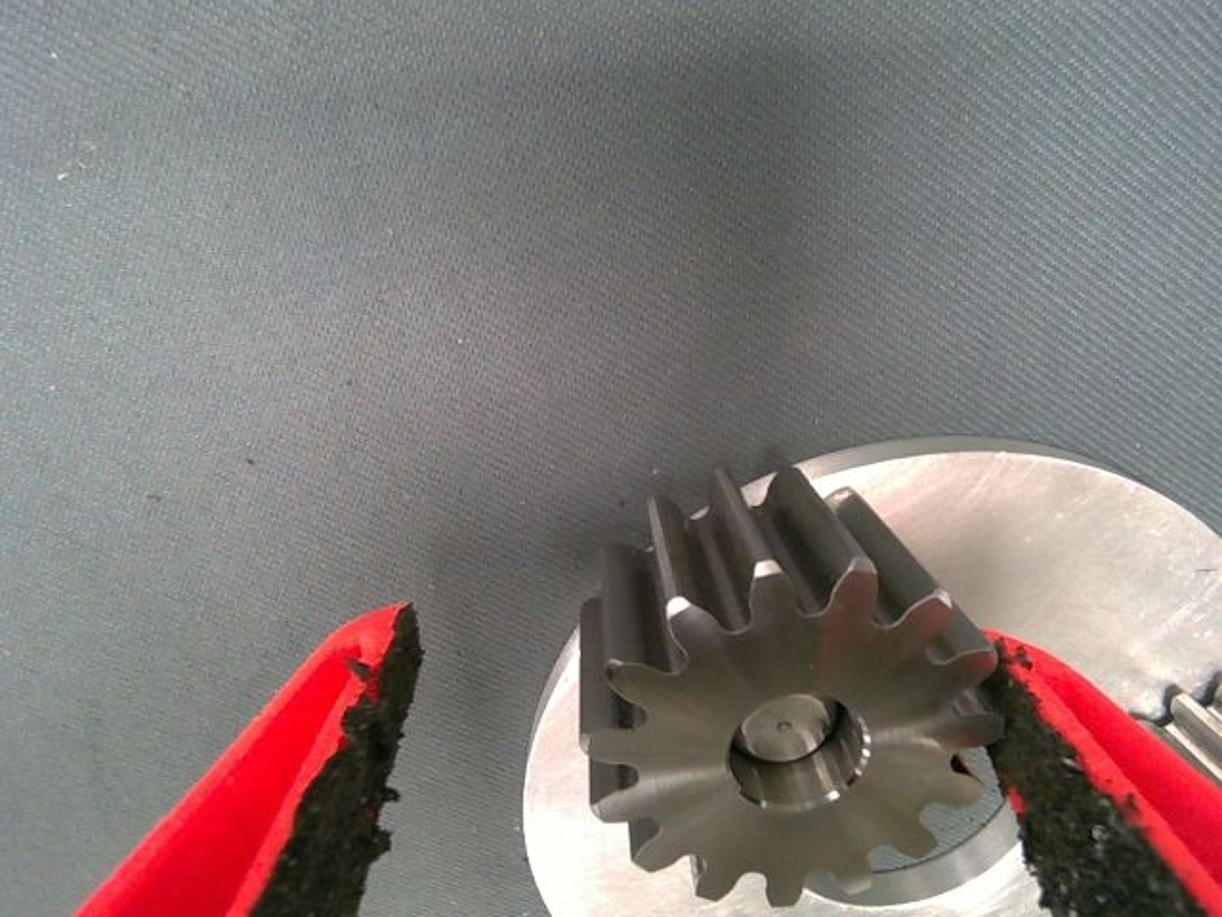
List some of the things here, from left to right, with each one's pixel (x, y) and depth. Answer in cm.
1. dark metal gear: [778, 688], 7.9 cm
2. round silver metal plate: [1075, 558], 11.7 cm

